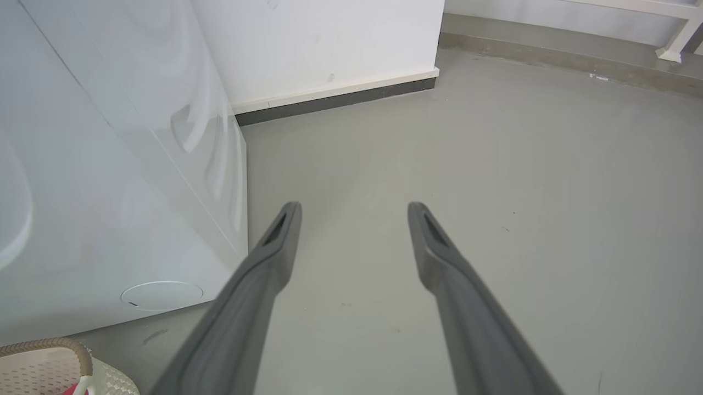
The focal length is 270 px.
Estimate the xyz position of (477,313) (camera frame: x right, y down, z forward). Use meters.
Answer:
(0.033, 0.031, 0.069)

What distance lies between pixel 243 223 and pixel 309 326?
0.257 metres

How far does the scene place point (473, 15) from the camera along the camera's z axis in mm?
1325

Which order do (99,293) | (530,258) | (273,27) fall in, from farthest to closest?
1. (273,27)
2. (530,258)
3. (99,293)

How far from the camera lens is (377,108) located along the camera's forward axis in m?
0.925

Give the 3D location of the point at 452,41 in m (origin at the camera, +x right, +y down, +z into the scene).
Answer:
(0.474, -0.703, 1.233)

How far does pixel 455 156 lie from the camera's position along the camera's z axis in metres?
0.752

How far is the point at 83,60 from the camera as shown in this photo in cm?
20.3

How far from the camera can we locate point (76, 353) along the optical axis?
32.0 cm

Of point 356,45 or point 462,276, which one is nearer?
point 462,276

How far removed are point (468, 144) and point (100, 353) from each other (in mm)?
953

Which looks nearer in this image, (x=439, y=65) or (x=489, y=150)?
(x=489, y=150)

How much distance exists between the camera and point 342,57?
82.9cm

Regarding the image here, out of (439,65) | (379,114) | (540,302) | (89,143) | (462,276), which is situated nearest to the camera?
(462,276)

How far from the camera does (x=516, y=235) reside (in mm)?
582

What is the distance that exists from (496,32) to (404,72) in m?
0.647

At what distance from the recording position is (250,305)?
6.9cm

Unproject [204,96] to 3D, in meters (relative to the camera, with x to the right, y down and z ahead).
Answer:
(-0.284, -0.192, 0.527)

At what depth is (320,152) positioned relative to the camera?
0.794 metres

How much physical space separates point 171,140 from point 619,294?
788 millimetres

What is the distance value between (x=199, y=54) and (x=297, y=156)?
33.8cm

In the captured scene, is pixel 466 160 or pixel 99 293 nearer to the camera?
pixel 99 293

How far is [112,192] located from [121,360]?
37.9 cm
